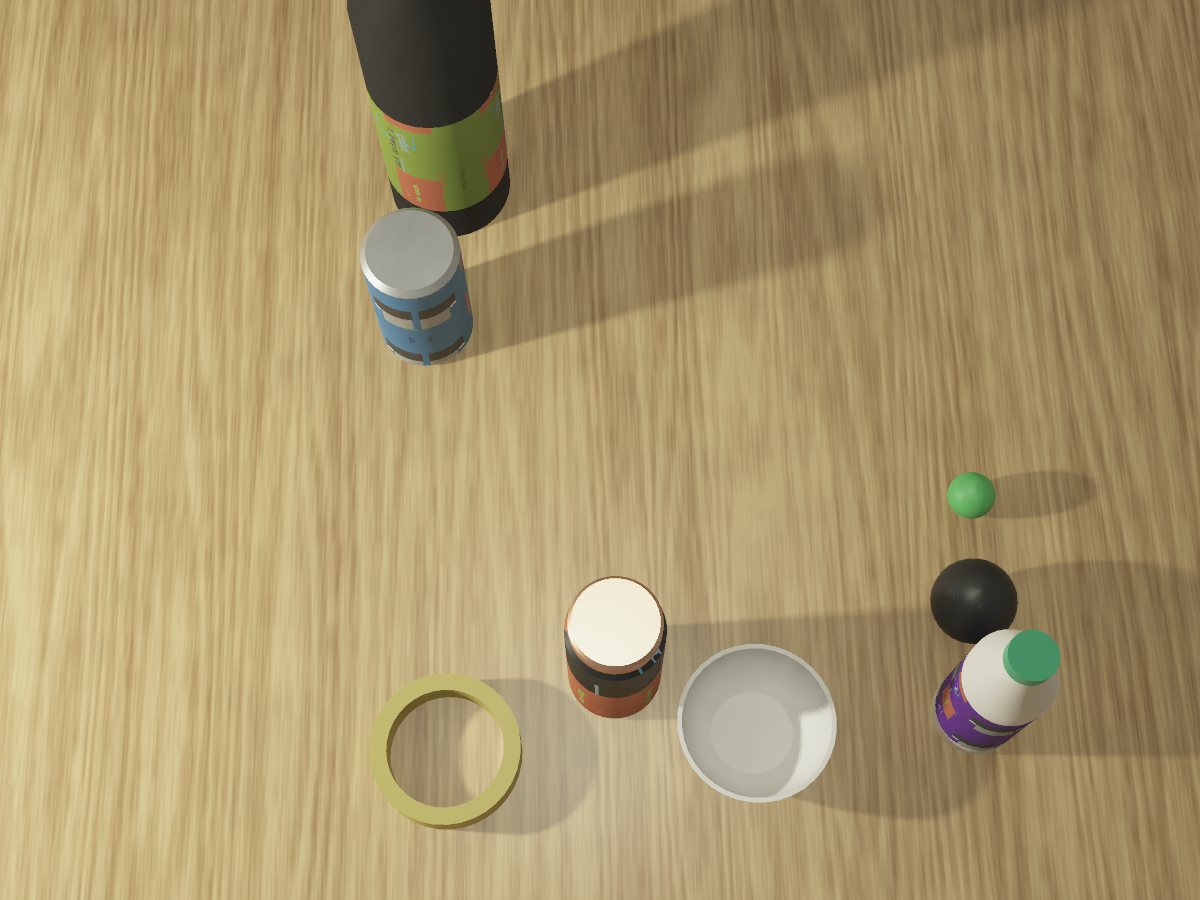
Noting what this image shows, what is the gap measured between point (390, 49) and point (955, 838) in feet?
2.013

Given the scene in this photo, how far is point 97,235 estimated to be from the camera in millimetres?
1246

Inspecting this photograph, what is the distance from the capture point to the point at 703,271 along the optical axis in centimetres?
123.5

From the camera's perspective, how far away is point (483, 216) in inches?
48.56

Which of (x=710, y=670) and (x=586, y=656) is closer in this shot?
(x=586, y=656)

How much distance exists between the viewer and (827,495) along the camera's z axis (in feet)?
3.861

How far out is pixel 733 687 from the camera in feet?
3.684

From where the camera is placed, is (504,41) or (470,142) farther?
(504,41)

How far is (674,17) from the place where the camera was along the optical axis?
4.291 feet

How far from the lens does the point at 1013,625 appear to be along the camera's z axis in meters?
1.145

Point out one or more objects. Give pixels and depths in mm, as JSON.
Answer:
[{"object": "bottle", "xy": [997, 690], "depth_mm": 993}, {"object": "jar", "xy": [615, 646], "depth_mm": 993}]

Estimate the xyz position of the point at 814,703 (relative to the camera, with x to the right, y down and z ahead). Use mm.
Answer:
(140, 165, 1104)

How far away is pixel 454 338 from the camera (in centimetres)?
118.3

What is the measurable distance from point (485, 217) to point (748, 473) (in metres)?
0.269

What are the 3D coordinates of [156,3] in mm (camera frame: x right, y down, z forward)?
(-344, -346, 1314)

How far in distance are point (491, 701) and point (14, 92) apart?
60.3cm

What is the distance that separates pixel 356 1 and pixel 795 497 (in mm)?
442

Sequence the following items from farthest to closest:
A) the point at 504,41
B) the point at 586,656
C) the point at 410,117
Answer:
the point at 504,41
the point at 410,117
the point at 586,656
